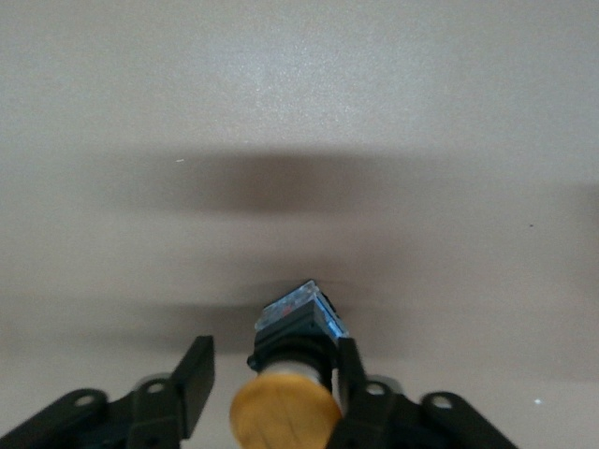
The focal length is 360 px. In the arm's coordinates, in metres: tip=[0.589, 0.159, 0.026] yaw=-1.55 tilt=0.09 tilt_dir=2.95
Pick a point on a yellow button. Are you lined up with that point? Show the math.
Yellow button: at (285, 412)
Spot straight below the gripper: (278, 357)
Error right in the image ≈ 0.006 m
Error up in the image ≈ 0.011 m, after correcting for the viewing angle (in raw pixels, the point is below the landing spot)
Image right, in the arm's axes = (cos(yaw), sin(yaw)) = (cos(-1.55), sin(-1.55)) = (0.021, -1.000)
Image up, in the arm's axes = (-sin(yaw), cos(yaw)) = (1.000, 0.021)
Move = error right · image right + error up · image up = 0.006 · (0.021, -1.000) + 0.011 · (1.000, 0.021) = (0.011, -0.006) m
New position = tip + move = (0.589, 0.159) + (0.011, -0.006) = (0.600, 0.153) m
Distance to move = √(0.011² + (-0.006)²) = 0.013 m
Lined up (within 0.02 m)? 0.013 < 0.02, so yes
